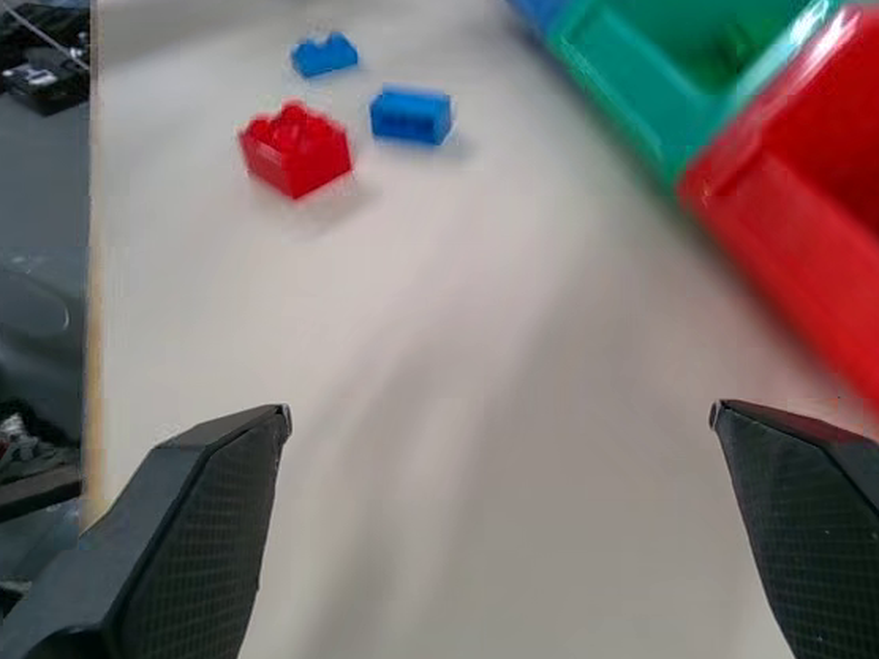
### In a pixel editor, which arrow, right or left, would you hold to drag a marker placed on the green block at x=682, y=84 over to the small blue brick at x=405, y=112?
left

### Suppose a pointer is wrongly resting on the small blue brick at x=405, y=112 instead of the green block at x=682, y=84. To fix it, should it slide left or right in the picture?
right

